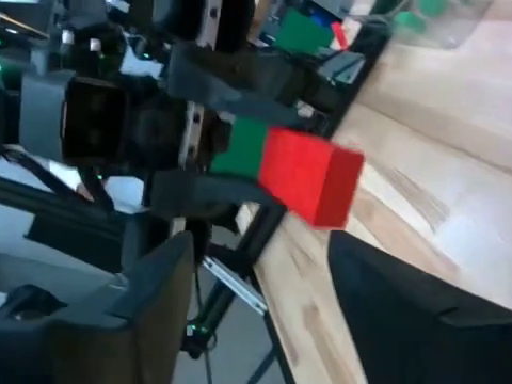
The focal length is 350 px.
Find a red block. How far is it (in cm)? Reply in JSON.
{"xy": [309, 171], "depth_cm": 13.2}
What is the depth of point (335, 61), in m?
0.593
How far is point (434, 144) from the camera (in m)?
0.411
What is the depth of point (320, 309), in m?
0.494
